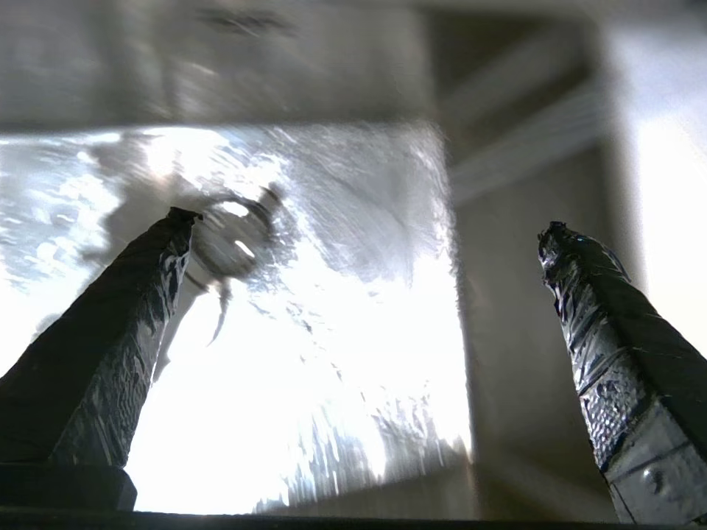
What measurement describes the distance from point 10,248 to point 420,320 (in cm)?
39.7

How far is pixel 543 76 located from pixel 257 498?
44.7 centimetres

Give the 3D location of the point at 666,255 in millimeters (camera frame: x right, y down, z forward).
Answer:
(226, -6, 364)

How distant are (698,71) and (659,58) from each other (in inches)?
1.54

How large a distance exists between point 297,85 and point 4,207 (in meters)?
0.268

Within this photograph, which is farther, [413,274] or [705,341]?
[413,274]

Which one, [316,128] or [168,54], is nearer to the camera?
[168,54]

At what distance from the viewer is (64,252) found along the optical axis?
0.396 m

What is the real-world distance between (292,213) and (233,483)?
267 mm

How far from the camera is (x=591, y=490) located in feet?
1.315

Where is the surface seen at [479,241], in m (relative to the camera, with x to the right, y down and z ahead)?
(0.124, -0.022, 0.486)

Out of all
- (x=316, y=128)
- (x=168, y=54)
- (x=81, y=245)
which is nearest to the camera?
(x=168, y=54)

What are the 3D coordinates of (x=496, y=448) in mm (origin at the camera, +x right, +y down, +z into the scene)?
(146, 190, 501)

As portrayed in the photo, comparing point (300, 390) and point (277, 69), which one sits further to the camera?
point (300, 390)

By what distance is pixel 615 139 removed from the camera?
0.352 meters

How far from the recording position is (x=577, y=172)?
0.378 m

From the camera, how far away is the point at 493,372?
0.493 metres

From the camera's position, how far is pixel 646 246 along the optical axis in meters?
0.357

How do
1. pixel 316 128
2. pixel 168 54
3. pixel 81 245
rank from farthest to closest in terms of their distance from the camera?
pixel 316 128, pixel 81 245, pixel 168 54

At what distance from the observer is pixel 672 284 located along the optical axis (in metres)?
0.365

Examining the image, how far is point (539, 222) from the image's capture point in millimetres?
415

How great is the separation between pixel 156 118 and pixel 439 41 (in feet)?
0.815

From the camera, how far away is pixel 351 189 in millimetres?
499
